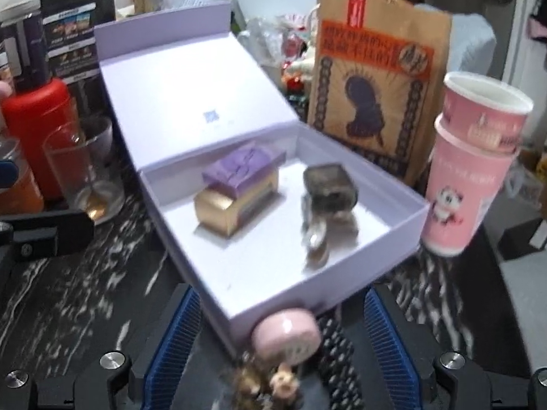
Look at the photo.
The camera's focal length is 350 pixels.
How wide does the hand have to open to take the pink round case? 5.0 cm.
Where along the depth axis is the purple-and-gold small box near [236, 189], counting from the camera? 34.5 cm.
